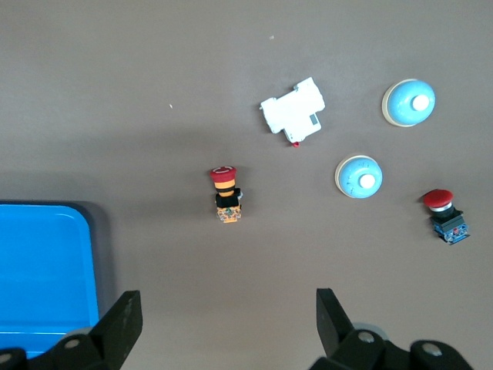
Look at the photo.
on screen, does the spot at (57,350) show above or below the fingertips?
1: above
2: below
2
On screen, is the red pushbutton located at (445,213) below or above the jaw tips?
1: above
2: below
1
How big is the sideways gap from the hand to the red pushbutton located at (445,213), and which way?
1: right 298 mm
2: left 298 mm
1
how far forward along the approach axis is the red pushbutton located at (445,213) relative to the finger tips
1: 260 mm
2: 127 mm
1
